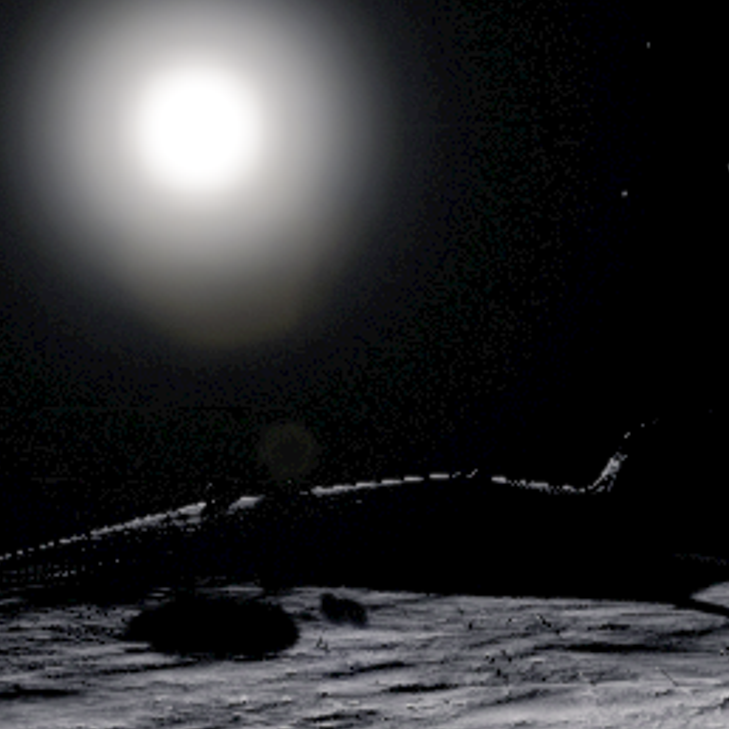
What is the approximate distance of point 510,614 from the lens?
35.1 feet

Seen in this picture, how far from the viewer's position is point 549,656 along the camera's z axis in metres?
8.19

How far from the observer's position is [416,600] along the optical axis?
1200cm

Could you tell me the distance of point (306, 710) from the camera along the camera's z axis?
6739mm

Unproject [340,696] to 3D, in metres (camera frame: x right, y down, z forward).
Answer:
(-0.20, 2.83, 7.15)

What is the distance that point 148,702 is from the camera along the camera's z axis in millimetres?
7437

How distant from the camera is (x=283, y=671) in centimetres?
829

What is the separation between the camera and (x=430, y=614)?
11030mm

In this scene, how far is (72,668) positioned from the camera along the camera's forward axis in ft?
30.3

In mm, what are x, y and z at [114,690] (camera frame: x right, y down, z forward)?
(-2368, 3131, 7974)

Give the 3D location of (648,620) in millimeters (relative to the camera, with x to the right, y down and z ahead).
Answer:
(3140, 2939, 9856)

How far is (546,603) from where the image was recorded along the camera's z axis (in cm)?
1145
